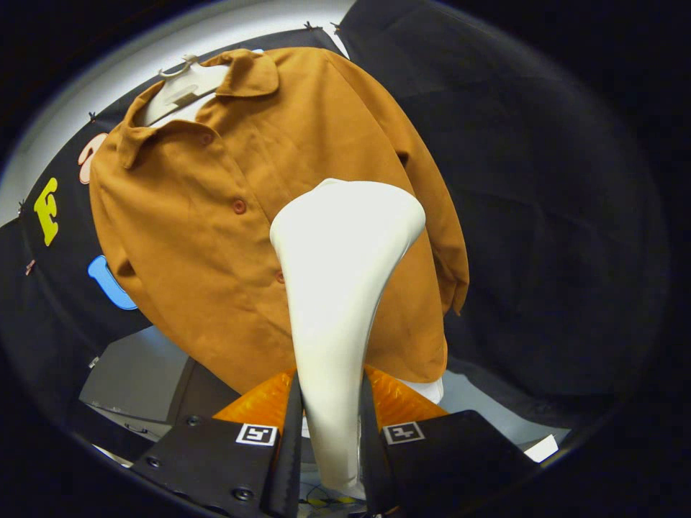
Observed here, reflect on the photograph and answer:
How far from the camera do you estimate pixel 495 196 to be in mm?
562

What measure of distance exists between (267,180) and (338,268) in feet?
0.569

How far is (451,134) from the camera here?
22.68 inches

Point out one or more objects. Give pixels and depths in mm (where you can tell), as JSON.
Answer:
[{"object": "hanger", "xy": [186, 83]}, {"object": "brown shirt", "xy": [196, 237], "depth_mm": 235}]

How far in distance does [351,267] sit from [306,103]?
0.228 m

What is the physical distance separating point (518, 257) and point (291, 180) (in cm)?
68.0

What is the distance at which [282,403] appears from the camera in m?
0.089

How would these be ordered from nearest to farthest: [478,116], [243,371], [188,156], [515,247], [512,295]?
[188,156]
[243,371]
[478,116]
[515,247]
[512,295]

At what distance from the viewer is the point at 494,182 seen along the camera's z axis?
543 millimetres

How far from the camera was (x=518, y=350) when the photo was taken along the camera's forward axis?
65.6 cm

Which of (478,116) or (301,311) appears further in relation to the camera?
(478,116)

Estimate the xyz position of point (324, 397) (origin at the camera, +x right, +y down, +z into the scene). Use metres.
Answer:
(-0.010, 0.082, 0.101)

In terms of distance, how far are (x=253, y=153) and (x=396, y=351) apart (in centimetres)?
34.5

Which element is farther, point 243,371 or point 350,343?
point 243,371

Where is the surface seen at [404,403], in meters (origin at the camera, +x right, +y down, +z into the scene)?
(0.029, 0.076, 0.086)

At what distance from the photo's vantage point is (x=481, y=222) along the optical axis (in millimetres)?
648

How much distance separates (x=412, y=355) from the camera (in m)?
0.311

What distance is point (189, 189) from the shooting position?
8.46 inches
